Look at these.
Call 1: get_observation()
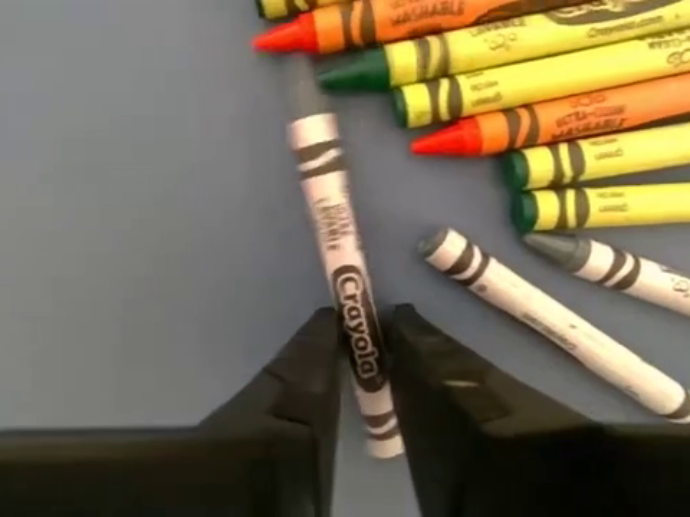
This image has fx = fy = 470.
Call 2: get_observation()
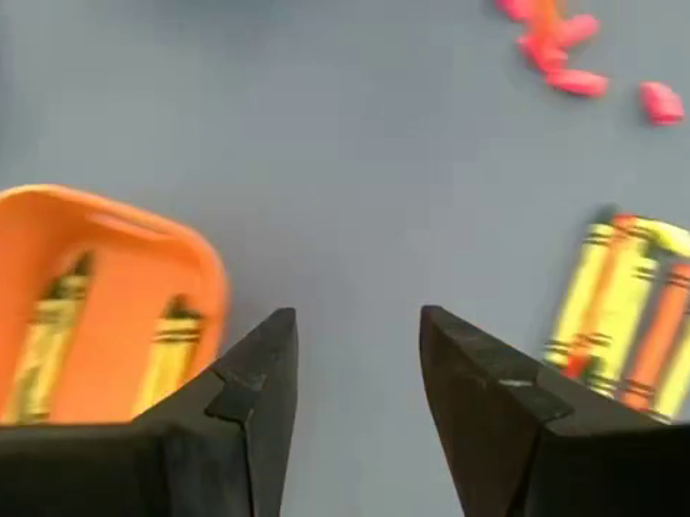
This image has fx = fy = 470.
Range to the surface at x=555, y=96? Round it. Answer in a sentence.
It's about 27 cm away.

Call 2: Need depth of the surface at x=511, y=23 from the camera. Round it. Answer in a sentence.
The camera is 27 cm from the surface at x=511, y=23.

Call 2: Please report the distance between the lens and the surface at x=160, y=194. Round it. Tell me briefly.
24 cm, roughly.

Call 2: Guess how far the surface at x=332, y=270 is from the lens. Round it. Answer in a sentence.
I'd say 24 cm.

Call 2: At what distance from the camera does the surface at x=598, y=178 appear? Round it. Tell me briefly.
Somewhere near 26 cm.

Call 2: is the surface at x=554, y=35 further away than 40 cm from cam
no

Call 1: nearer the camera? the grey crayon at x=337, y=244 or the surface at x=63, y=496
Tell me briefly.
Going with the surface at x=63, y=496.

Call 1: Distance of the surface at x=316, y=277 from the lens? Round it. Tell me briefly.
Depth: 11 cm.

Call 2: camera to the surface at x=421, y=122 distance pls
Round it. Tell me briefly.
Maybe 26 cm.

